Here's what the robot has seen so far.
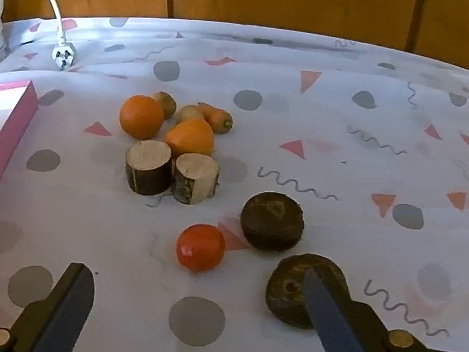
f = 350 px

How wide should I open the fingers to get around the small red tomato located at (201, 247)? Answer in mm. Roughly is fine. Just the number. 30
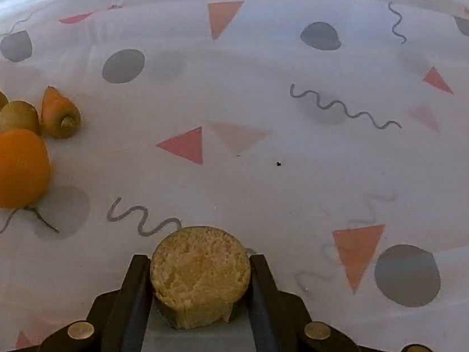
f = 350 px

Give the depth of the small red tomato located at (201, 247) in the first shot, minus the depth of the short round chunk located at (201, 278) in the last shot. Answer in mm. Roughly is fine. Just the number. 95
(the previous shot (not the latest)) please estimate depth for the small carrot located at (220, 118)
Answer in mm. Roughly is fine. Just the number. 312
